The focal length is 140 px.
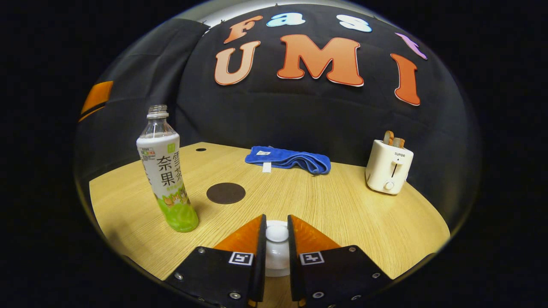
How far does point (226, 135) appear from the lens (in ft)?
2.255

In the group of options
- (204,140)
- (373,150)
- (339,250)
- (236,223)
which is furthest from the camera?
(204,140)

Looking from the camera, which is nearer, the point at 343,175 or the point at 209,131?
the point at 343,175

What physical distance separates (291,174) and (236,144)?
38.4cm

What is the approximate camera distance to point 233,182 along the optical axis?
1.136 ft

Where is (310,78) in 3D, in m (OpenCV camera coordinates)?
(0.142, -0.367, 0.456)

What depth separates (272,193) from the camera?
315mm

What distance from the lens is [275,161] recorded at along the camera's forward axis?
491 mm

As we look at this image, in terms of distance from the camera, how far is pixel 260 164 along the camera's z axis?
0.484m

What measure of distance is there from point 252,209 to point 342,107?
504 mm

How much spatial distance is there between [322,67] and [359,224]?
1.985ft

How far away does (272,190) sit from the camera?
0.328m

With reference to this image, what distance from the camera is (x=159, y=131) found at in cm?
10.8

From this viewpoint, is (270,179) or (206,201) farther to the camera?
(270,179)

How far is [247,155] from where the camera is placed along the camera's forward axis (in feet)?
1.808

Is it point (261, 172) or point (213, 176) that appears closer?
point (213, 176)

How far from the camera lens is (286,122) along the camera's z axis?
56.5 centimetres

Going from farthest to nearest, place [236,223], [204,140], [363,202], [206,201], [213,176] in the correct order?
[204,140]
[213,176]
[363,202]
[206,201]
[236,223]

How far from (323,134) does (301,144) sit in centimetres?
10.9

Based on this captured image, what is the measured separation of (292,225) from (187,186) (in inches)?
11.55

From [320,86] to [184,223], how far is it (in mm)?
621

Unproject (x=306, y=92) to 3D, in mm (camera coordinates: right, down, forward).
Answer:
(126, -303, 486)

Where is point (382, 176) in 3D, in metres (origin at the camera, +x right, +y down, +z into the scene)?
(0.305, 0.060, 0.298)
